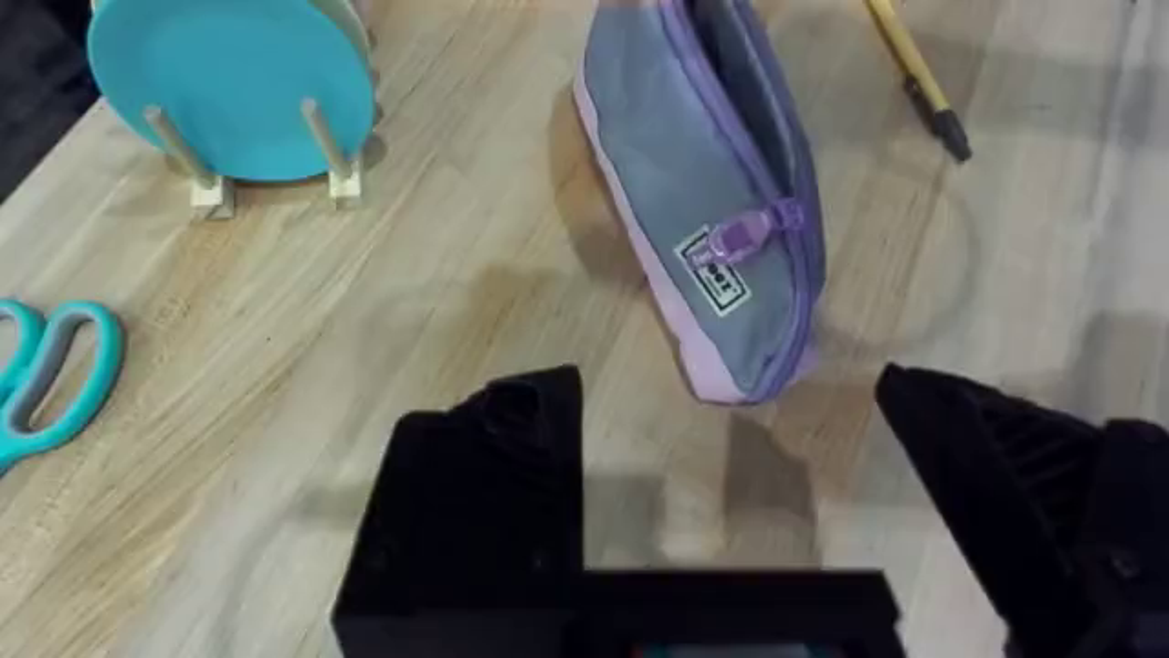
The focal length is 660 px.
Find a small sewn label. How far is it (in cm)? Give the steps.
Position in the image: (724, 289)
Edges: (691, 238), (737, 308)
Apparent size = √((737 − 691)² + (308 − 238)²) = 84 px
True size ≈ 3.8 cm
Distance from the camera = focal length × true size ÷ apparent size = 660 × 3.8 ÷ 84 = 29.9 cm
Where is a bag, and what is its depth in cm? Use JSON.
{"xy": [684, 97], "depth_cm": 28.6}
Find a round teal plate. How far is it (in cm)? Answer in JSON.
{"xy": [221, 61], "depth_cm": 28.8}
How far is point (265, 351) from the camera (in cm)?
33.1
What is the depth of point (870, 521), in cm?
33.1
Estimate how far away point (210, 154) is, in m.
0.328
